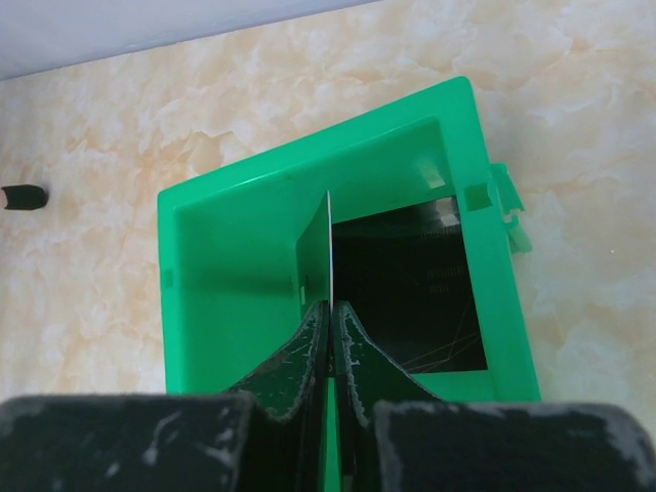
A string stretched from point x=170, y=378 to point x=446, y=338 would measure 10.3 centimetres.
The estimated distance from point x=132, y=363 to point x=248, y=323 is 13.6 centimetres.
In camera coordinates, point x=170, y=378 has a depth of 15.6 centimetres.
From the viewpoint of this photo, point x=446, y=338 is 17.2 centimetres away.
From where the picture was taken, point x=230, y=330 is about 17.4 centimetres away.
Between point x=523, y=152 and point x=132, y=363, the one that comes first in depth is point x=523, y=152.
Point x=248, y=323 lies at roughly 18.2 centimetres from the camera.
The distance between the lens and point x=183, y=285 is 16.1 centimetres.
